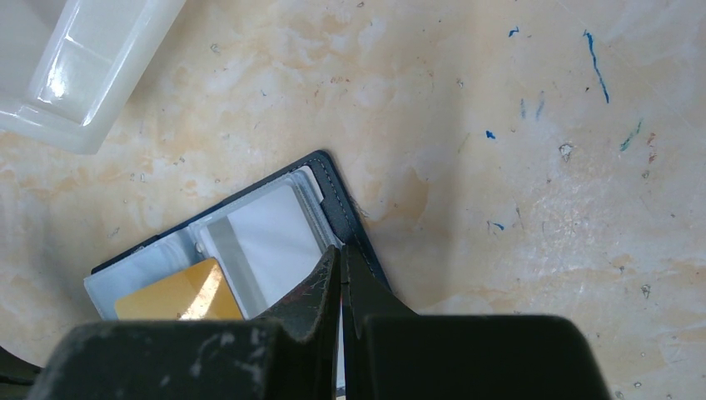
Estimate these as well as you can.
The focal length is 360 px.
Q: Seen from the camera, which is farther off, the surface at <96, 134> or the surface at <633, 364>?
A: The surface at <96, 134>
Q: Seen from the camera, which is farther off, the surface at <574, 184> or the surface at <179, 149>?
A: The surface at <179, 149>
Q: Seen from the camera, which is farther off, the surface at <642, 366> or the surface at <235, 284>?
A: The surface at <235, 284>
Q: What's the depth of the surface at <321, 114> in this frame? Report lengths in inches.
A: 5.9 inches
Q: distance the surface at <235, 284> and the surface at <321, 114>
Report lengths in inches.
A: 3.4 inches
